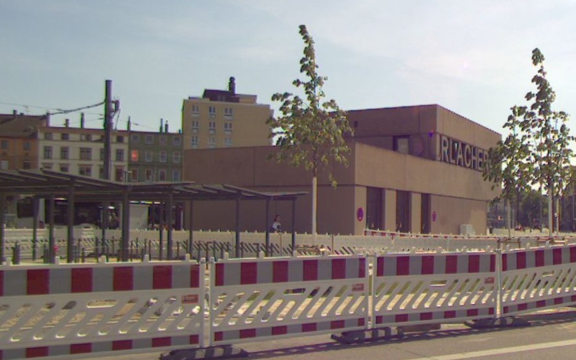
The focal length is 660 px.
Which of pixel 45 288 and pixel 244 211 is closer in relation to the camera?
pixel 45 288

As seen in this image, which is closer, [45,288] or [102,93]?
[45,288]

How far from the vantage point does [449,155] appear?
36366 millimetres

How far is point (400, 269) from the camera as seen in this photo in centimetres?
871

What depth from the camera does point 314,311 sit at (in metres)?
10.1

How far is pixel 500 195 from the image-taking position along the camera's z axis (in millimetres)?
22250

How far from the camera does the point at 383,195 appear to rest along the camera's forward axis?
29.2 m

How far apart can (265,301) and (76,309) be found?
3590mm

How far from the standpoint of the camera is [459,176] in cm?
3779

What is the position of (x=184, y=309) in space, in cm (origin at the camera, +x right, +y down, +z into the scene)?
(-159, 196, 1068)

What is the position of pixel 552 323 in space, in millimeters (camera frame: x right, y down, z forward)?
(3819, 1992, 9023)

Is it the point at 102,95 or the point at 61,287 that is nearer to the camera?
the point at 61,287

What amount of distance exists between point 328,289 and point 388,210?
15.7m

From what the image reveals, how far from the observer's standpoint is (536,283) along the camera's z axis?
45.7 ft

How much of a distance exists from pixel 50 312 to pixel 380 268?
5.29m

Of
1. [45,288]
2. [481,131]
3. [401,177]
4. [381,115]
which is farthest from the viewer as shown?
[481,131]

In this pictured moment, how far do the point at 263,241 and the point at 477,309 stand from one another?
789 inches

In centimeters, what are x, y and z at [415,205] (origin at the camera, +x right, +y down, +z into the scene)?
(634, 121, 3224)

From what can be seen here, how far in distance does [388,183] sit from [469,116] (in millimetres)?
12411

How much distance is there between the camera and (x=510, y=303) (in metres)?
9.44

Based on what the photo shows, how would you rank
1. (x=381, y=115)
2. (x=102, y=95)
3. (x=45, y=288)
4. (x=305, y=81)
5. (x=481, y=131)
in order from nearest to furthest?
(x=45, y=288) < (x=305, y=81) < (x=102, y=95) < (x=381, y=115) < (x=481, y=131)

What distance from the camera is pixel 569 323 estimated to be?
28.4 ft

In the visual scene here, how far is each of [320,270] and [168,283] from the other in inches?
73.3
